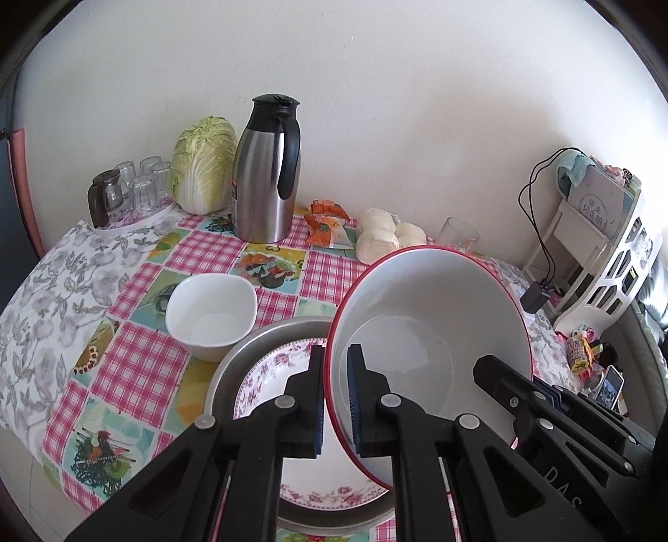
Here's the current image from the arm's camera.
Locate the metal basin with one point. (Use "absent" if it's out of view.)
(234,367)

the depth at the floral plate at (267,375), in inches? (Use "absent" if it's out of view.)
9.7 inches.

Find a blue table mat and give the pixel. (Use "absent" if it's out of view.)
absent

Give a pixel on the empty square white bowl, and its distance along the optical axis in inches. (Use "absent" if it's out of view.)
(210,311), 13.1 inches

